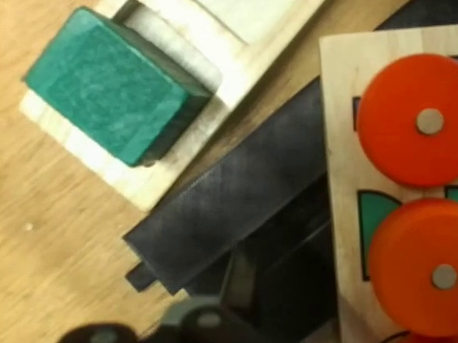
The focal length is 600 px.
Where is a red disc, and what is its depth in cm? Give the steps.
Position in the image: (425, 118)
Endpoints: (423, 54), (423, 186)
Size in the image = 186 - 54 = 132 px
True size ~ 3.6 cm
Depth = focal length * true size / size in the image = 600 * 3.6 / 132 = 16.4 cm
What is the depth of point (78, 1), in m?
0.200
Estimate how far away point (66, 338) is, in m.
0.108
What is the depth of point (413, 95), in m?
0.161
